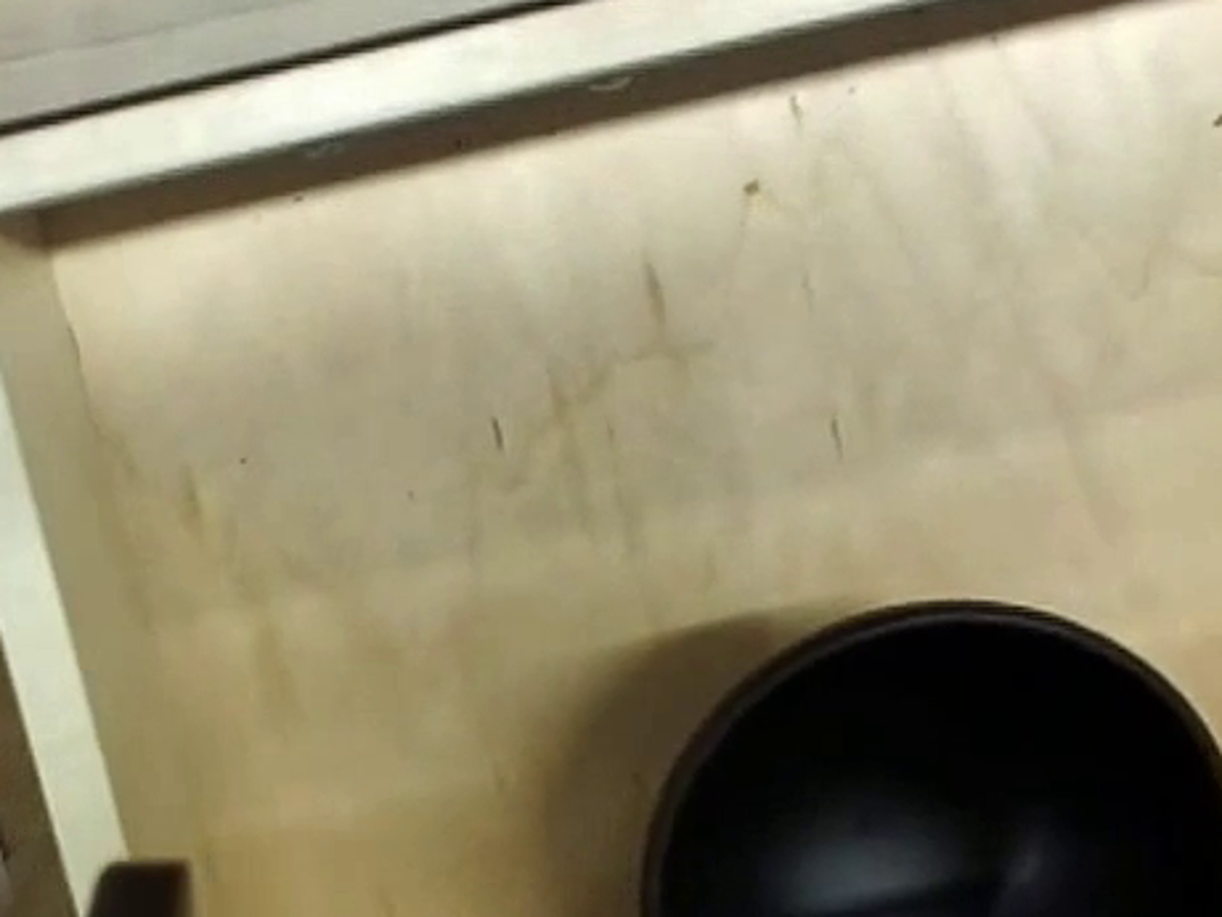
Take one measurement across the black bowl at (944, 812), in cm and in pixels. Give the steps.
Actual size ≈ 11.5 cm
Opposite edges: (644, 868), (1221, 754)
Apparent size = √((1221 − 644)² + (868 − 754)²) = 588 px
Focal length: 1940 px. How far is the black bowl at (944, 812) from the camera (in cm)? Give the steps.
Depth = focal length × actual size / apparent size = 1940 × 11.5 / 588 = 37.9 cm
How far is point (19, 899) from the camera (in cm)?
61.9
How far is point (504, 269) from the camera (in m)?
0.415
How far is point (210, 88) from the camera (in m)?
0.315
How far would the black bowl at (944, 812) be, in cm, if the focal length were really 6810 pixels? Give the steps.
Depth = focal length × actual size / apparent size = 6810 × 11.5 / 588 = 133.2 cm
